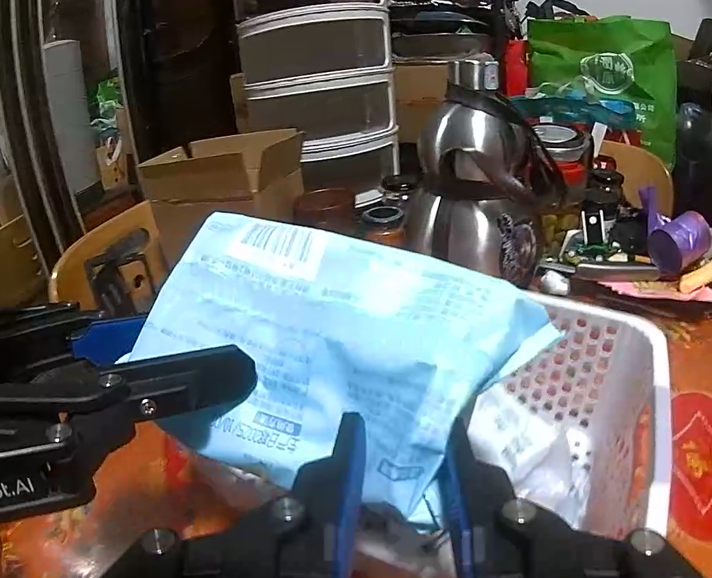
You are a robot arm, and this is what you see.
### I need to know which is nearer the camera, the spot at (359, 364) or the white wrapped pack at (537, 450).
the spot at (359, 364)

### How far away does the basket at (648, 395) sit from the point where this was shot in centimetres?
around 20.3 cm

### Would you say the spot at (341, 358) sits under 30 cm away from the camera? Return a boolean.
true

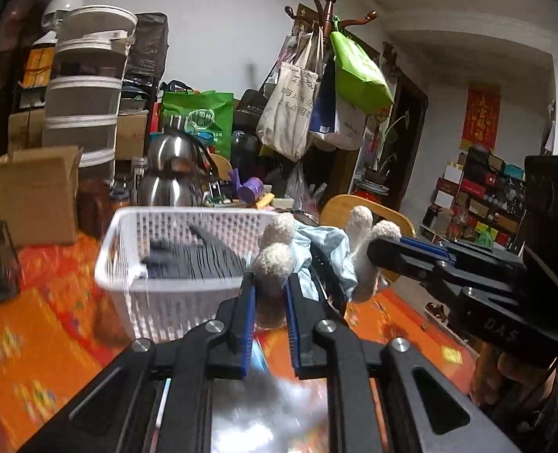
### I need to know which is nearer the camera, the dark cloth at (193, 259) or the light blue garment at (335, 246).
the light blue garment

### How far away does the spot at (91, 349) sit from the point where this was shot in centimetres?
around 21.9 cm

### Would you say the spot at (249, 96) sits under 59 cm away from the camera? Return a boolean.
false

